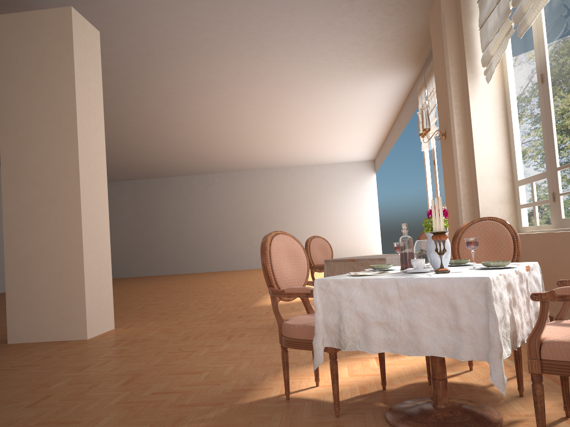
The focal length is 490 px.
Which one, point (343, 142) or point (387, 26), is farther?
point (343, 142)

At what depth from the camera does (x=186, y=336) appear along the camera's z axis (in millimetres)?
4954

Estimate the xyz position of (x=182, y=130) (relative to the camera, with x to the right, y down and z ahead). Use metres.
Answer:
(-2.66, -2.30, 12.79)

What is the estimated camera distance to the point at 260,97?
10.4m

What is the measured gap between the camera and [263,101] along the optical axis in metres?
10.7

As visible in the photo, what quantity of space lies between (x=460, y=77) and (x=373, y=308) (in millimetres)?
3943

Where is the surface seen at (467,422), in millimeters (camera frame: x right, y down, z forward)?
(779, 870, 2110)

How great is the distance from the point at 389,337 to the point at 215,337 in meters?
3.08

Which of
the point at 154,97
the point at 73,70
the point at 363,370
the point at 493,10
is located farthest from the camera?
the point at 154,97

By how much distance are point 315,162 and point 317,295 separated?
17.2 metres

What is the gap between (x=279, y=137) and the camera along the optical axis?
563 inches

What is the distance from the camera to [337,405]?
2364mm

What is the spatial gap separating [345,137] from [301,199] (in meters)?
5.26

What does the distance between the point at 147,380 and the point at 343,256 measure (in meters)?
16.5

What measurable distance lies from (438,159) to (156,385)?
20.7 feet

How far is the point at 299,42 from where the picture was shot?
25.3 ft

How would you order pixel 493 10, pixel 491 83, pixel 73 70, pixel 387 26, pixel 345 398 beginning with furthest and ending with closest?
pixel 387 26
pixel 73 70
pixel 491 83
pixel 493 10
pixel 345 398

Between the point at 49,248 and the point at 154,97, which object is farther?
the point at 154,97

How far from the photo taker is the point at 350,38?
770 centimetres

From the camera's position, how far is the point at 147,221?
2032cm

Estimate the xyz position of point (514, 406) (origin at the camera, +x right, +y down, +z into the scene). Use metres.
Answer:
(1.09, 0.89, 2.35)

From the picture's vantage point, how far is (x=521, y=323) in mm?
2017

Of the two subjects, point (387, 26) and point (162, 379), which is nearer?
point (162, 379)
